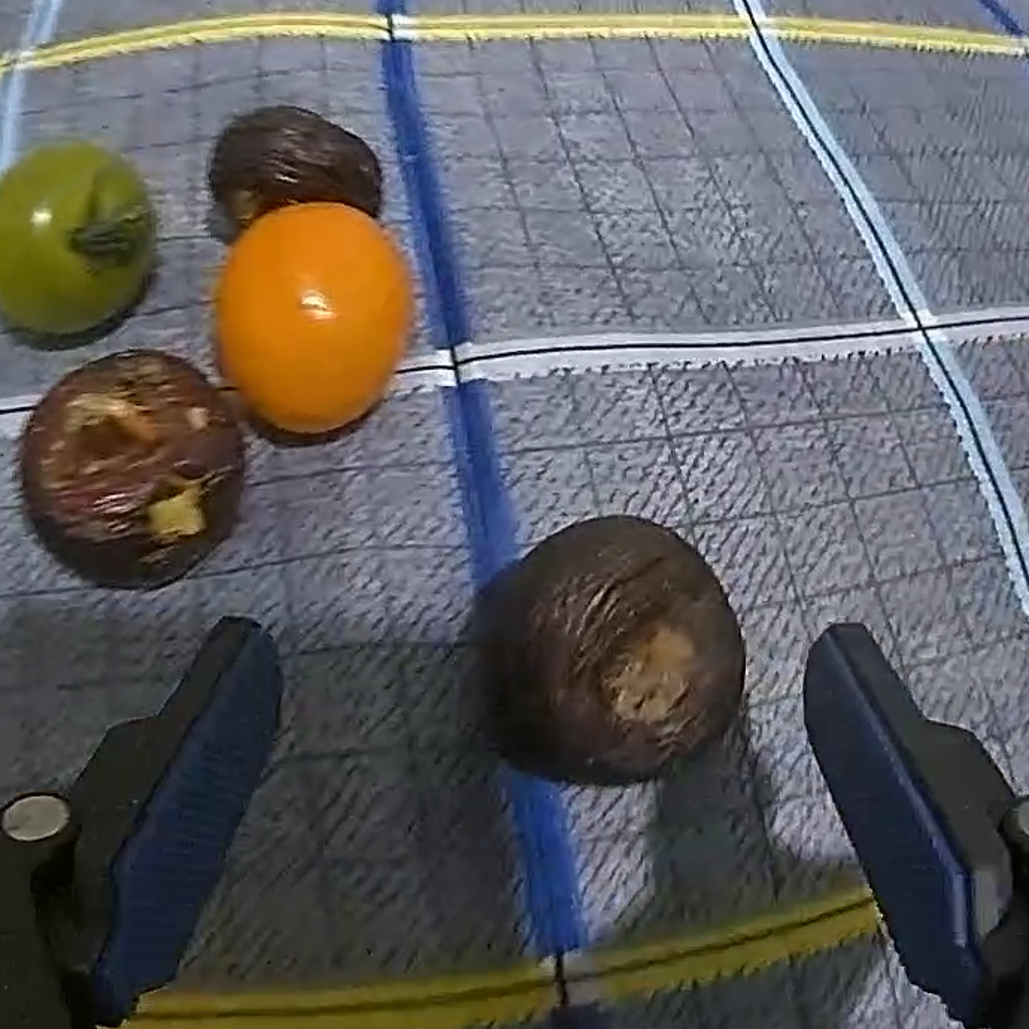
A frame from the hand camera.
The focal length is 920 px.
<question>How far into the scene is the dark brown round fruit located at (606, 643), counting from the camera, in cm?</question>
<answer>12.0 centimetres</answer>
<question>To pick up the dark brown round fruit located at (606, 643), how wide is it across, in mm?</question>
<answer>37 millimetres</answer>
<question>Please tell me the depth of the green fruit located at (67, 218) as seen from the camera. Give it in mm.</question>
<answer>147 millimetres</answer>
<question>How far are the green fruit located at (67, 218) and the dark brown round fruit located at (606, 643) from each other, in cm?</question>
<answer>11.7 centimetres</answer>
